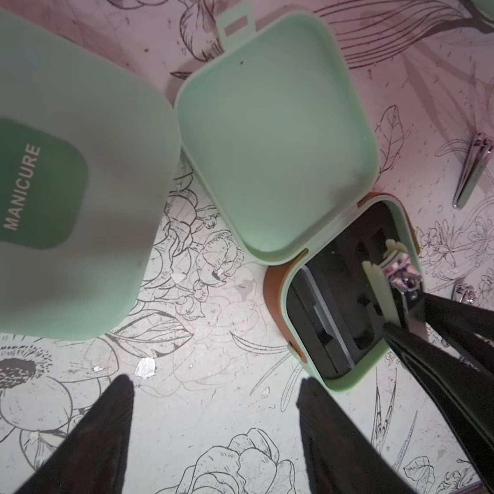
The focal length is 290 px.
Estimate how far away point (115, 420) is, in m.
0.08
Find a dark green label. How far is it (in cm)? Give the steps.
Pixel: (19, 182)
Edge pixels: (3, 240), (34, 129)
Span in pixels = √((34 - 3)² + (240 - 129)²) = 115 px
True span ≈ 4.0 cm
Distance from the camera = focal length × true span / span in pixels = 290 × 4.0 / 115 = 10.1 cm
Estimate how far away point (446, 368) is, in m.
0.12
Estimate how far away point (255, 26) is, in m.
0.16
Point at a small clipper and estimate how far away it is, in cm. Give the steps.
Pixel: (481, 148)
Edge pixels: (456, 208), (487, 135)
Span in pixels = √((487 - 456)² + (208 - 135)²) = 79 px
True span ≈ 6.1 cm
Distance from the camera = focal length × true span / span in pixels = 290 × 6.1 / 79 = 22.4 cm
